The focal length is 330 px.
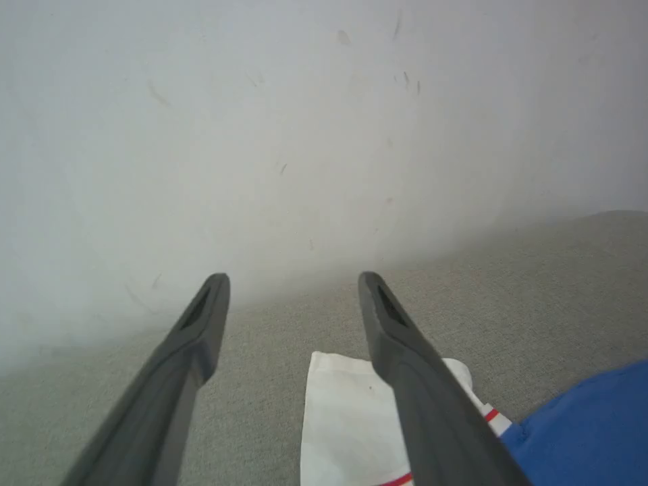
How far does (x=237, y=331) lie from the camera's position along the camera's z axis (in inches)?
14.31

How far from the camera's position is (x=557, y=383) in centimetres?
29.4

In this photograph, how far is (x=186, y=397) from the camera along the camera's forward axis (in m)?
0.07

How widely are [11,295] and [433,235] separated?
0.61 metres

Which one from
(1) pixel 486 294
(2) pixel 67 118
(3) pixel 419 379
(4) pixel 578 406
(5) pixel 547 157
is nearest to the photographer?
(3) pixel 419 379

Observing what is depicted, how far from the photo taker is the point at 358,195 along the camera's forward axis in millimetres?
466

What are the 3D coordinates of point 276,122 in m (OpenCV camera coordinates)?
(-0.055, -0.137, 0.376)

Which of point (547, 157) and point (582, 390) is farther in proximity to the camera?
point (547, 157)

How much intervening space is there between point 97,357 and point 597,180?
77.8 centimetres

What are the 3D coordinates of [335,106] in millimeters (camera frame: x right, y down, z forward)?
(13, -158, 384)

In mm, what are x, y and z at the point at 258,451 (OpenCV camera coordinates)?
(-50, 160, 256)

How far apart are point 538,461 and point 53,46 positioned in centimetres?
52.2

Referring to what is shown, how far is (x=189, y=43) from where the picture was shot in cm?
30.7

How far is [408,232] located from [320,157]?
0.656 ft

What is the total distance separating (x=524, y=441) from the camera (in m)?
0.26

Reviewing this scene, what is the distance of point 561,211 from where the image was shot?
1.972 ft

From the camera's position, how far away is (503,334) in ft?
1.12

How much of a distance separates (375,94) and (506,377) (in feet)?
1.05

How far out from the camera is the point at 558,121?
48.3cm

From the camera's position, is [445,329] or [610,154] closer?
[445,329]

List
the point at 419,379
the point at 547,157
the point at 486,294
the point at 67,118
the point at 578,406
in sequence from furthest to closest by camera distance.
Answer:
1. the point at 547,157
2. the point at 486,294
3. the point at 67,118
4. the point at 578,406
5. the point at 419,379

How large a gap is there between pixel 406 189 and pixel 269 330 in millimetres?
272

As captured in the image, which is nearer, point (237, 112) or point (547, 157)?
point (237, 112)
